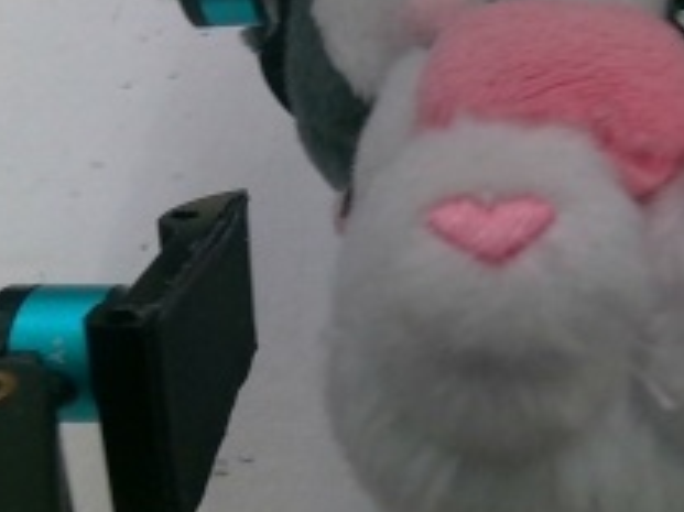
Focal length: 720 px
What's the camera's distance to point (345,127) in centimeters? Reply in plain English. 7.7 cm from the camera.
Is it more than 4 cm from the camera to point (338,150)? yes
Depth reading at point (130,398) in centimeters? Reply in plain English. Approximately 9.9 cm.
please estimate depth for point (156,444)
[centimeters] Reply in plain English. About 10.1 cm.
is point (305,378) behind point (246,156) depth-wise no
